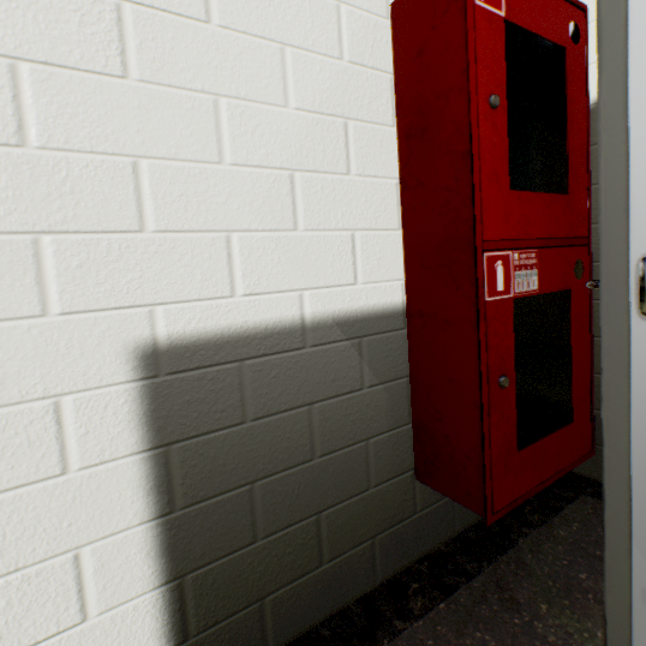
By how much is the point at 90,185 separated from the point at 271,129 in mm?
475

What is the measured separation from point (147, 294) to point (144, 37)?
58cm

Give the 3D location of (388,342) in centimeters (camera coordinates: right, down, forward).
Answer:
(22, 6, 129)

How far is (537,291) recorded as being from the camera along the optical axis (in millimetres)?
1237

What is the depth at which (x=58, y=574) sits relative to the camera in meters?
0.82

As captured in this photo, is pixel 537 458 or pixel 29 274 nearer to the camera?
pixel 29 274

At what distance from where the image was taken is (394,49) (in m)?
1.20

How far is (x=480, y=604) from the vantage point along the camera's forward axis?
4.10ft

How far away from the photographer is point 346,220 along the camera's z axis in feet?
3.80

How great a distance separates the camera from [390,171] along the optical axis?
1241 millimetres

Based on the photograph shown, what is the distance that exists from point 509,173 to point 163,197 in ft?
3.16

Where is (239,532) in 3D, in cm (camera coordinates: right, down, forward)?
(-22, 55, 104)

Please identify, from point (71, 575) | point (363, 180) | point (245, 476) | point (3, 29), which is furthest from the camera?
point (363, 180)

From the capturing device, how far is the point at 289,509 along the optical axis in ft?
3.69

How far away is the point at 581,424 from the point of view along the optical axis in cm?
146

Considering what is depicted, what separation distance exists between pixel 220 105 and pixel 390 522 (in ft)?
4.53

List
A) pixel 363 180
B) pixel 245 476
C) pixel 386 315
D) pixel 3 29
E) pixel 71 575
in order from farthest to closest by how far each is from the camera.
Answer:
pixel 386 315, pixel 363 180, pixel 245 476, pixel 71 575, pixel 3 29

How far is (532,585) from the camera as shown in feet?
4.29

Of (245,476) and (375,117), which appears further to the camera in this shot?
(375,117)

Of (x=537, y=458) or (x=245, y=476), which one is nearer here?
(x=245, y=476)

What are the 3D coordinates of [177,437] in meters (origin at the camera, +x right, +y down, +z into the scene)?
(-0.35, 0.27, 0.93)

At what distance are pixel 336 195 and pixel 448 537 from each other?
134 centimetres

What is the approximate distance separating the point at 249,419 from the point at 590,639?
1.11 meters
